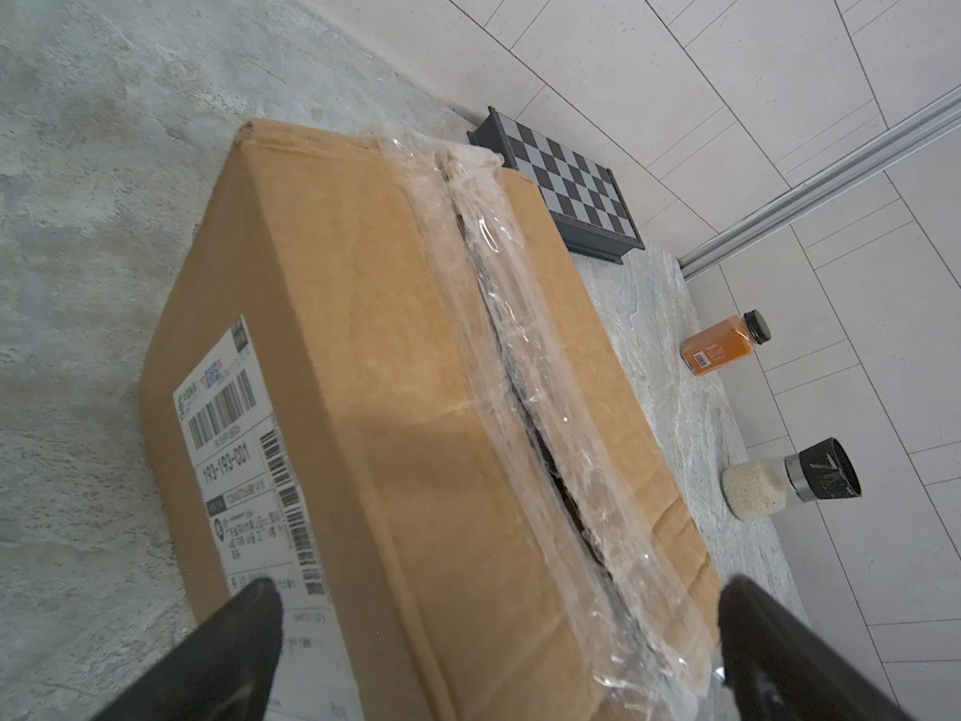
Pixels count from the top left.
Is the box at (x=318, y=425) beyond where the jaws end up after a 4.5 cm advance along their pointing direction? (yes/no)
no
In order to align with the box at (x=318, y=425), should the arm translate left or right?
I'm going with left.
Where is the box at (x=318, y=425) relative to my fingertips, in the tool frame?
Go 3.9 cm left, 2.3 cm up and 2.4 cm forward.
